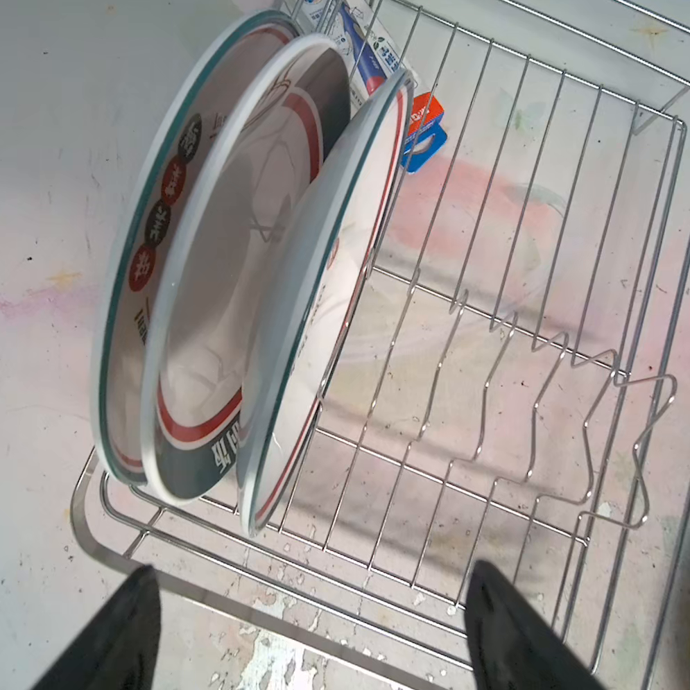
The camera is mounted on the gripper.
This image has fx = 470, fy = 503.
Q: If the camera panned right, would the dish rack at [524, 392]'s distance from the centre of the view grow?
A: No
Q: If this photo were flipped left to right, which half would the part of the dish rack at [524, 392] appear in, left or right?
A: Left
